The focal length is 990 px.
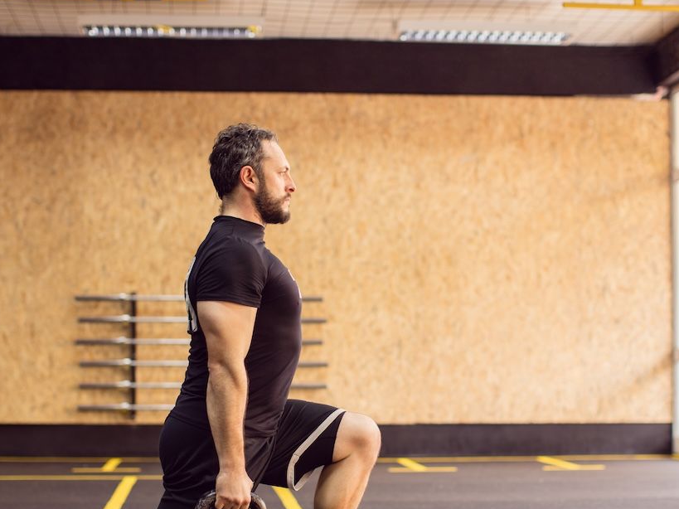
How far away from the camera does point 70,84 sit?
9402mm

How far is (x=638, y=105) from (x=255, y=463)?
25.3ft

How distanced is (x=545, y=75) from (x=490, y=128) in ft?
2.49

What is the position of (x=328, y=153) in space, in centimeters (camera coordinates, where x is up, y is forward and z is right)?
(96, 950, -10)

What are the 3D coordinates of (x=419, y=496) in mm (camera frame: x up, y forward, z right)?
(-1623, 6617, 540)

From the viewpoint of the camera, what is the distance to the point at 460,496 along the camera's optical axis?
6584 millimetres

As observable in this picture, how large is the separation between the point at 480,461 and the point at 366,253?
2197 mm

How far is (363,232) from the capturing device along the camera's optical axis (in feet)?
31.0

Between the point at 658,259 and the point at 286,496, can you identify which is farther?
the point at 658,259

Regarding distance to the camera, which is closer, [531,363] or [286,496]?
[286,496]

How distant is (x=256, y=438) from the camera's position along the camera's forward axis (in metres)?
3.17

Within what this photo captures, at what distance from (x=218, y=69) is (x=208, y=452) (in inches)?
271

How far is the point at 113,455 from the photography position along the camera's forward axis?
903cm

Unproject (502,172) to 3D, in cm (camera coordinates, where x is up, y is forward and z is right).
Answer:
(79, 965, 158)

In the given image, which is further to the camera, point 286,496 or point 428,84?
point 428,84

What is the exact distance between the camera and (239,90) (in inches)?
374

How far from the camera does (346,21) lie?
29.6ft

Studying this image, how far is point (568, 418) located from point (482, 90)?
3.26m

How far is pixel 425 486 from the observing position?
282 inches

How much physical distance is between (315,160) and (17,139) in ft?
9.16

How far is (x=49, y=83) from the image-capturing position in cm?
939
